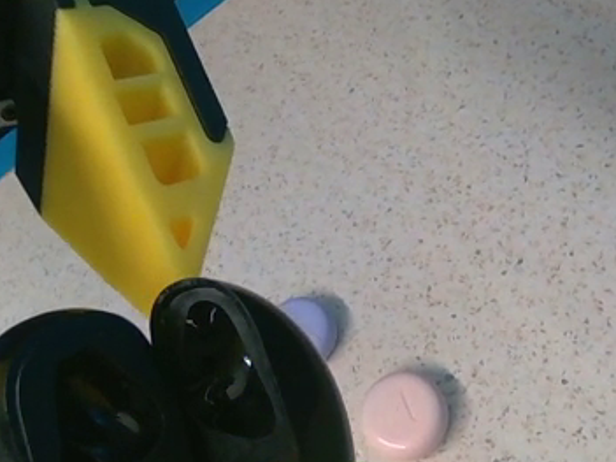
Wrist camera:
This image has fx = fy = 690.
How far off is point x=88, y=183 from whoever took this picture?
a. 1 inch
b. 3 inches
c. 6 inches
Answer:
c
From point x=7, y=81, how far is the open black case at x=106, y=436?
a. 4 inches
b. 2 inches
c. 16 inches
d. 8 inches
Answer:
a
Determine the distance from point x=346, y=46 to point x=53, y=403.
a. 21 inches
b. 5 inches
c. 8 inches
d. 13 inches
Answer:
a
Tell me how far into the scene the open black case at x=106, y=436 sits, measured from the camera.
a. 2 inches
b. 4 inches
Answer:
b
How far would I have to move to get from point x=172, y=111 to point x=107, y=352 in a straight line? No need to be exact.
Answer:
2 inches
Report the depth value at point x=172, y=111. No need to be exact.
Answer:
5 inches
